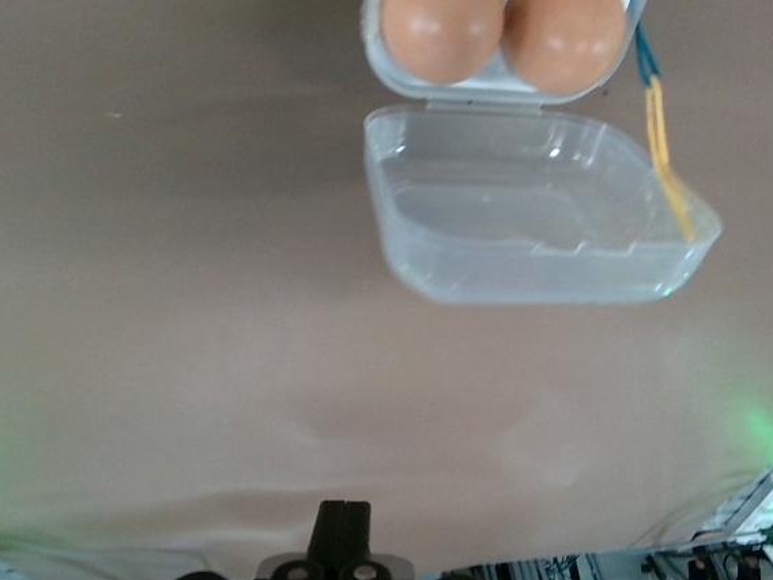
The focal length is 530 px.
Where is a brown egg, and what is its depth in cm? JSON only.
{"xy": [444, 41], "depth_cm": 17.5}
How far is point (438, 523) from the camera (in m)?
0.604
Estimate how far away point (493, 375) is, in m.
0.403
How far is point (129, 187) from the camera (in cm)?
25.2
